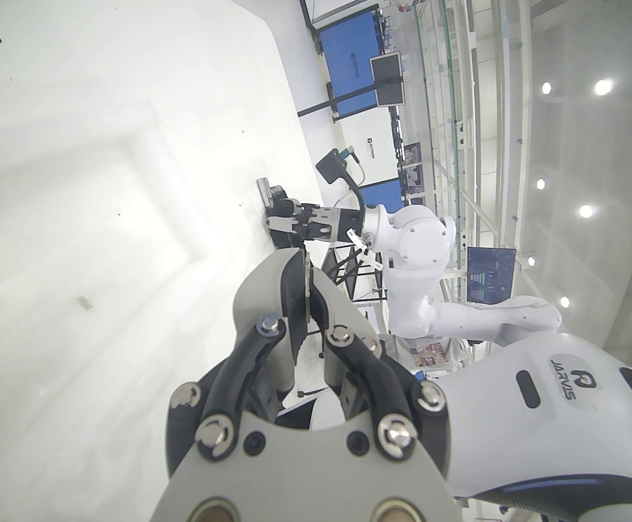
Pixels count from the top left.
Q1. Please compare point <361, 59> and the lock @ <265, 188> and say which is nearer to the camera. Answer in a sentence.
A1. In the depth comparison of point <361, 59> and the lock @ <265, 188>, the closer one is the lock @ <265, 188>.

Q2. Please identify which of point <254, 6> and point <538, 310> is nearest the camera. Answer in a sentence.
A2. For point <254, 6> versus point <538, 310>, closer to the camera is point <538, 310>.

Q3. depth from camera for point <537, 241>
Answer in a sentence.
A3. Point <537, 241> appears at a camera distance of 488.5 cm.

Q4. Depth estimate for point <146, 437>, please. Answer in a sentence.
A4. From the viewpoint of this photo, point <146, 437> is 19.4 cm away.

